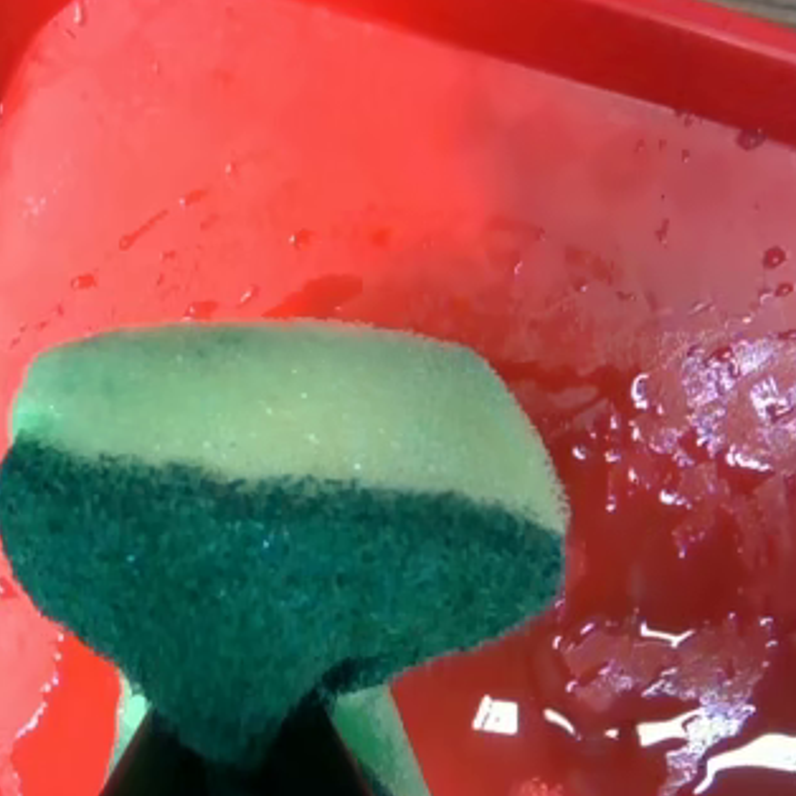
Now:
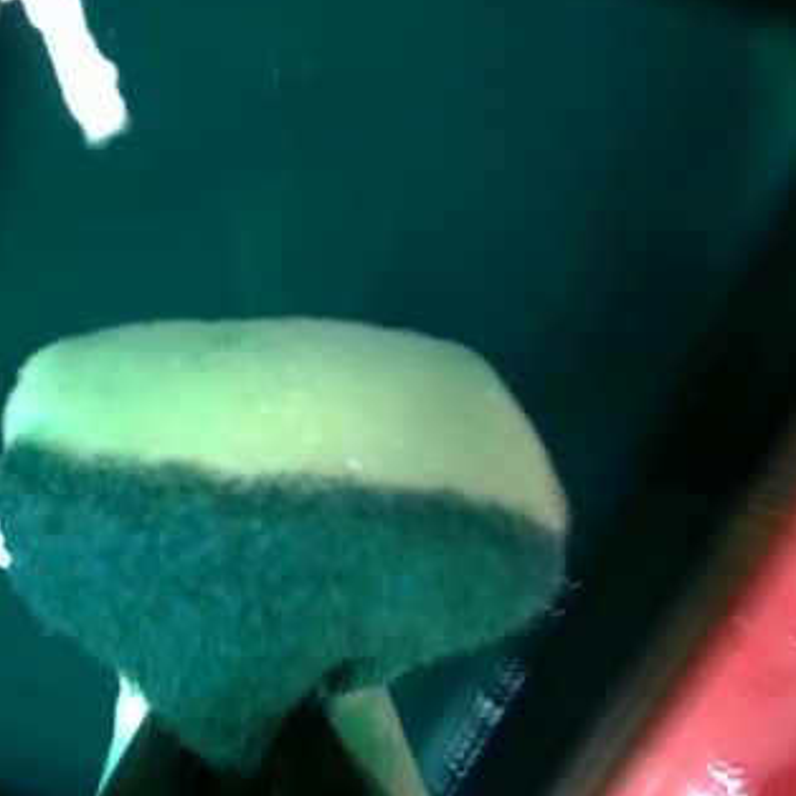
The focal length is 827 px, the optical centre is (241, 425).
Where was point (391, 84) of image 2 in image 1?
out of view
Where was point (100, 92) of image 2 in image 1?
out of view
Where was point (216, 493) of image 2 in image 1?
moved
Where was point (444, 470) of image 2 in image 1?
moved
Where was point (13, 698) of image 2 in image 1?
out of view
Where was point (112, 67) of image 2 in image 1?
out of view
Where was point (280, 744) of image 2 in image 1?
on the gripper
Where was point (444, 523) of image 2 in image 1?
on the gripper
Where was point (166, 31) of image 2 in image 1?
out of view
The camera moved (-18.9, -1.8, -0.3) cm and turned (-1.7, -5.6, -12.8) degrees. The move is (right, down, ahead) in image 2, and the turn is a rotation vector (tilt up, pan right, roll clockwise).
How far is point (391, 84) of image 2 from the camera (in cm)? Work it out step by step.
Match in image 1: out of view, so can't triangulate
Depth ≈ 16.9 cm
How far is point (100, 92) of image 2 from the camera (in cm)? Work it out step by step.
Match in image 1: out of view, so can't triangulate
Depth ≈ 17.6 cm
